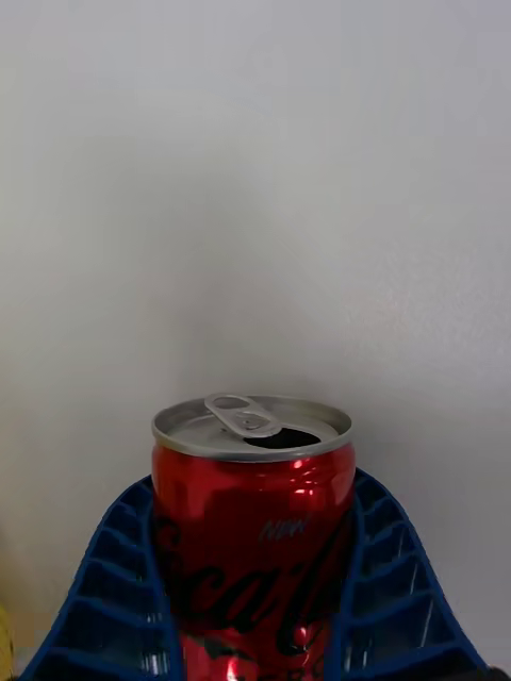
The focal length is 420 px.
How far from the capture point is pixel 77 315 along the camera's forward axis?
151 millimetres

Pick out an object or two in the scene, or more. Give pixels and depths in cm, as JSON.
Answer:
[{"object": "red can", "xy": [253, 522], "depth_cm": 9.7}]

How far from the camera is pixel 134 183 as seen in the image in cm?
14.6

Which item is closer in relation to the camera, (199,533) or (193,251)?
(199,533)

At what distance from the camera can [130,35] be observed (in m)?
0.143

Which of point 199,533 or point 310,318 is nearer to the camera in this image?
point 199,533

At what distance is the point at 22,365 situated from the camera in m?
0.155

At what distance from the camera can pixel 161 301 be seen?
147 millimetres

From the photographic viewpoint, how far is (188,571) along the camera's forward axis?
4.03 inches

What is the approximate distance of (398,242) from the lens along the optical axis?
0.135 metres

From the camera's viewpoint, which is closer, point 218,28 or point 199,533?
point 199,533

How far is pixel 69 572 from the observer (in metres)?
0.158

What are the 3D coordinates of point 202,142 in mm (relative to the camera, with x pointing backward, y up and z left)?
(-142, 68, 17)

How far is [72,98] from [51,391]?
0.106 metres

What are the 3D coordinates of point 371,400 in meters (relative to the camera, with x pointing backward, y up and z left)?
(-0.139, -0.020, -0.039)

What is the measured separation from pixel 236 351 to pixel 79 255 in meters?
0.067

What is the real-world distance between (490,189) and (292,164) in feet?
0.207

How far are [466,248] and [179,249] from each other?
0.094 meters
